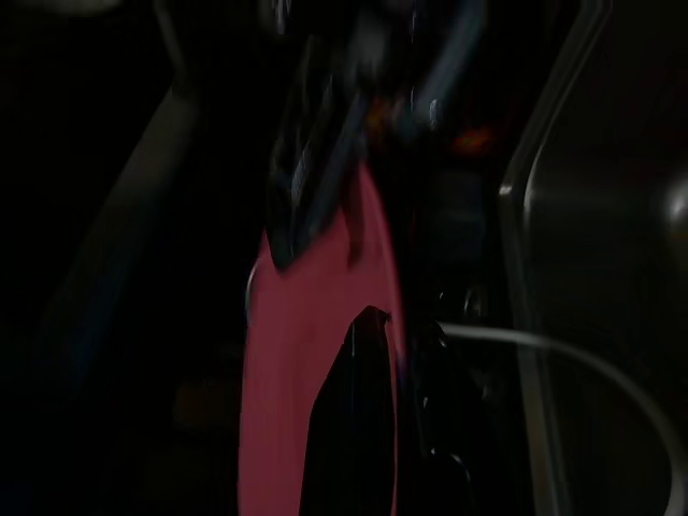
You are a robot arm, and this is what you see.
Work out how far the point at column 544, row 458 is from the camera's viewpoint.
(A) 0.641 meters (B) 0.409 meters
B
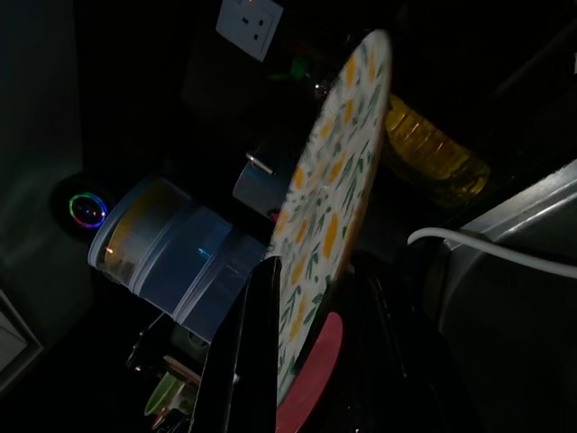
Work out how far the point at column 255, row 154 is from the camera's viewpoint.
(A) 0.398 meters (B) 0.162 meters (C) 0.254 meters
A
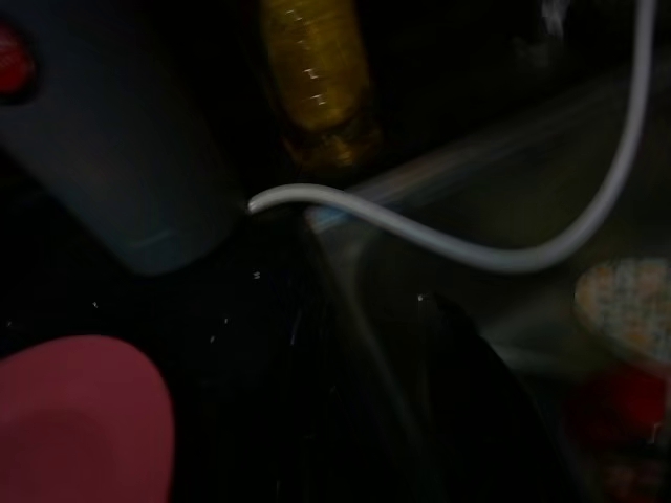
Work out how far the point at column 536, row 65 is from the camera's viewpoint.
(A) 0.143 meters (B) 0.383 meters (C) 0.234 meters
B
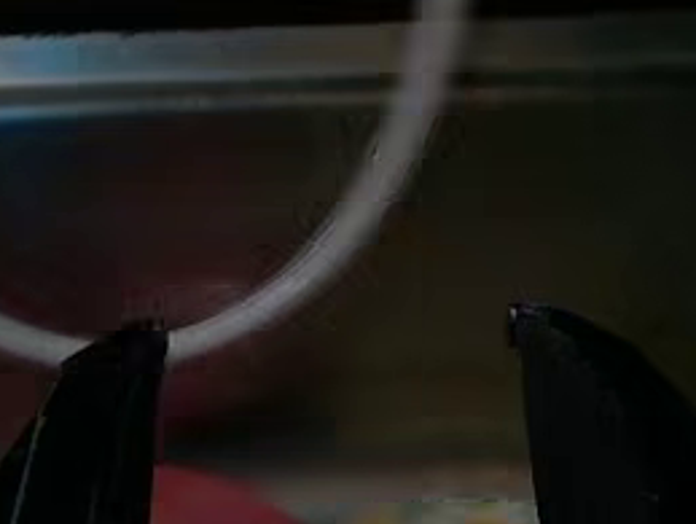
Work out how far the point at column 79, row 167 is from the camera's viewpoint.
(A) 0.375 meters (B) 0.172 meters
A
